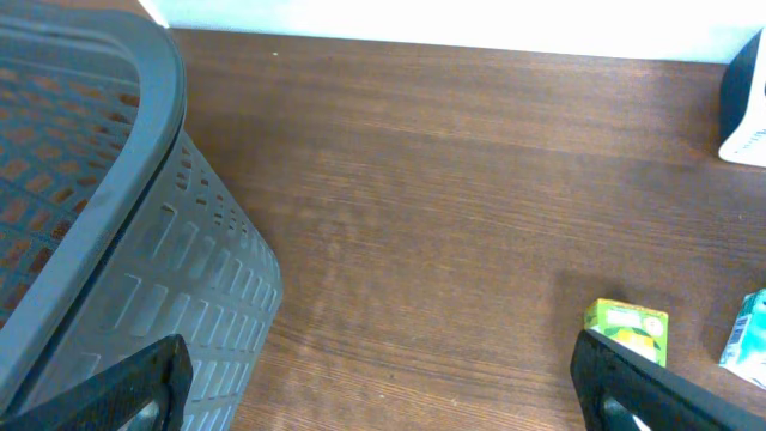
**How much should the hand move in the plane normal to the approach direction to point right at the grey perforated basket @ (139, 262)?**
The gripper should go 11.1 cm to the left and 2.4 cm down.

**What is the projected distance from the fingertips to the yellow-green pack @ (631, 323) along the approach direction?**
17.7 cm from the fingertips.

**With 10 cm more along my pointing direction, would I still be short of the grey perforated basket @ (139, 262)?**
nope

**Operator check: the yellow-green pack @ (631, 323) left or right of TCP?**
The yellow-green pack @ (631, 323)? right.

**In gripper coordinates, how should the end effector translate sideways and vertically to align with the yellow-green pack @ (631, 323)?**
To line the gripper up with the yellow-green pack @ (631, 323) in its own frame, it should move 20.5 cm to the right and 14.8 cm down.

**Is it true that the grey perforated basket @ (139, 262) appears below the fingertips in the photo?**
Nope.

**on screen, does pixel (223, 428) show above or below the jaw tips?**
Pixel (223, 428) appears below the jaw tips in the image.

